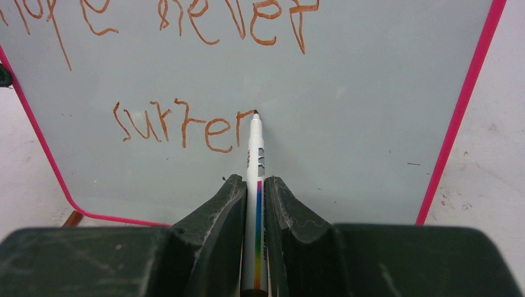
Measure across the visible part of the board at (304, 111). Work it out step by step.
Real span ≈ 35.4 cm
Edges: (26, 111), (464, 111)
Apparent span = 464 − 26 = 438 px
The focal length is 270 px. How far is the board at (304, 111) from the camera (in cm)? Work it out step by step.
Distance from the camera = focal length × real span ÷ apparent span = 270 × 35.4 ÷ 438 = 21.8 cm
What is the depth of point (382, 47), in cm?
16.6
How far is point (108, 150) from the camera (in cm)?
24.7
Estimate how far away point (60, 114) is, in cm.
23.7
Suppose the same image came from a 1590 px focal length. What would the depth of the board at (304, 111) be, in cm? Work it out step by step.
Distance from the camera = focal length × real span ÷ apparent span = 1590 × 35.4 ÷ 438 = 128.5 cm
